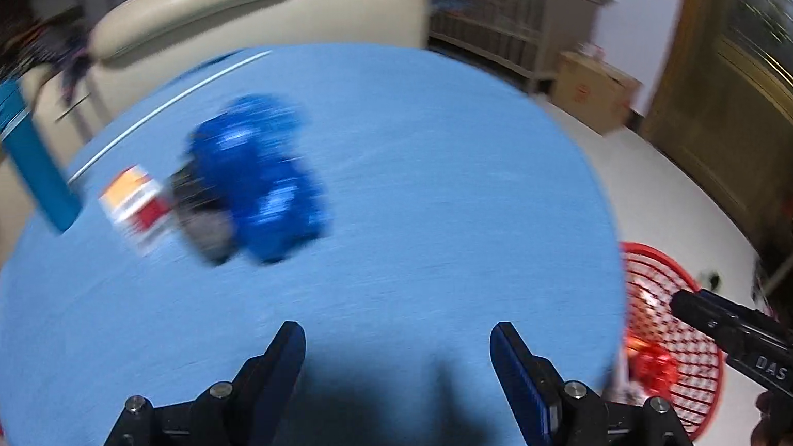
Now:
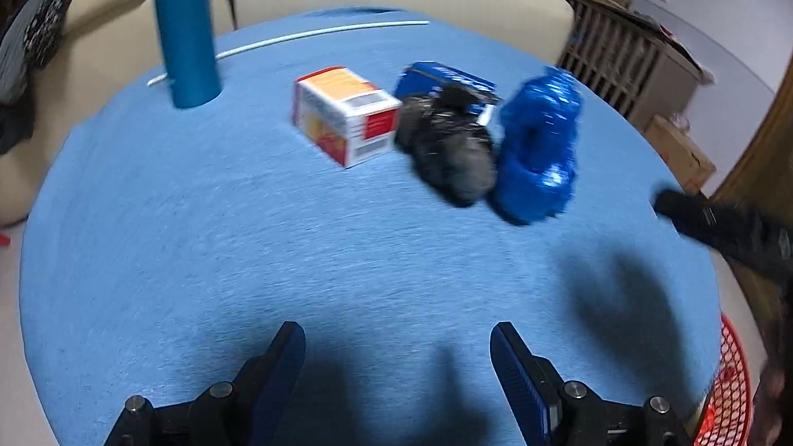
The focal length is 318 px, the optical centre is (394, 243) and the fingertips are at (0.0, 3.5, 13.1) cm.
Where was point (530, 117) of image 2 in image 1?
[211, 165]
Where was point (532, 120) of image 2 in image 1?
[214, 169]
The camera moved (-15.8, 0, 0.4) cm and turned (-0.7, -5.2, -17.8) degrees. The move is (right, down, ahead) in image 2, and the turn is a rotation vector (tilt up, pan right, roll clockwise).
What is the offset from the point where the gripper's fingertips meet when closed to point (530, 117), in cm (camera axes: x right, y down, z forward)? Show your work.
Same point in image 1: (211, 165)
Lens distortion: too large to triangulate
Estimated depth ≈ 17.4 cm
Right of the camera ≈ 8.5 cm
Down from the camera ≈ -7.9 cm
From the fingertips = (right, down, depth) - fingertips = (8.5, -7.9, 17.4) - (0.0, 3.5, 13.1) = (8.5, -11.4, 4.3) cm
Between the fingers? no
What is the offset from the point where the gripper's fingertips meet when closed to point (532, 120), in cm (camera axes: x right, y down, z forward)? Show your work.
Same point in image 1: (214, 169)
Lens distortion: too large to triangulate
Estimated depth ≈ 17.4 cm
Right of the camera ≈ 8.6 cm
Down from the camera ≈ -7.7 cm
From the fingertips = (right, down, depth) - fingertips = (8.6, -7.7, 17.4) - (0.0, 3.5, 13.1) = (8.6, -11.2, 4.3) cm
Between the fingers? no
